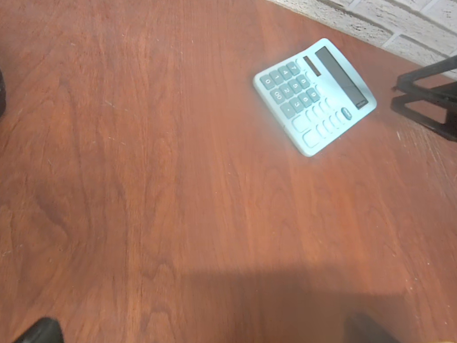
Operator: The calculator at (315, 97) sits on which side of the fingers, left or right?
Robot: Right.
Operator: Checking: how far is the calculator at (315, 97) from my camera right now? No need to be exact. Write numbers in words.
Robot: Sixteen inches.
